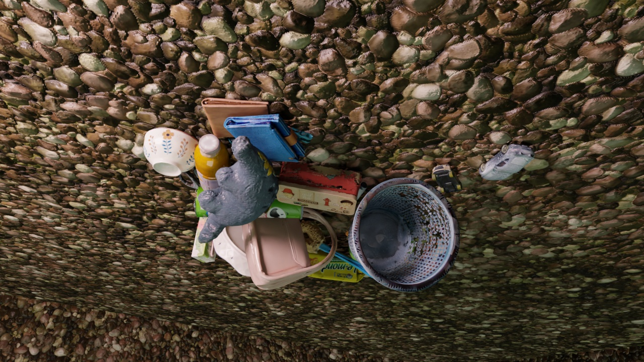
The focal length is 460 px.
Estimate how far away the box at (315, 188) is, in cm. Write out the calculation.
Edge pixels: (279, 175), (363, 190)
True size parallel to the image plane ~ 17.7 cm
Size in the image = sqrt((363 - 279)**2 + (190 - 175)**2) = 85 px
Depth = focal length * true size / size in the image = 460 * 17.7 / 85 = 95.8 cm
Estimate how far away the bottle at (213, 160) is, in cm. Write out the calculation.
Edge pixels: (207, 134), (215, 188)
True size parallel to the image plane ~ 10.9 cm
Size in the image = sqrt((215 - 207)**2 + (188 - 134)**2) = 55 px
Depth = focal length * true size / size in the image = 460 * 10.9 / 55 = 91.2 cm
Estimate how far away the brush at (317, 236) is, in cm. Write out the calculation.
Edge pixels: (305, 220), (369, 276)
True size parallel to the image plane ~ 21.9 cm
Size in the image = sqrt((369 - 305)**2 + (276 - 220)**2) = 85 px
Depth = focal length * true size / size in the image = 460 * 21.9 / 85 = 118.5 cm
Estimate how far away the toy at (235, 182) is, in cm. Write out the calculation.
Edge pixels: (258, 149), (199, 242)
True size parallel to the image plane ~ 21.3 cm
Size in the image = sqrt((258 - 199)**2 + (242 - 149)**2) = 110 px
Depth = focal length * true size / size in the image = 460 * 21.3 / 110 = 89.1 cm
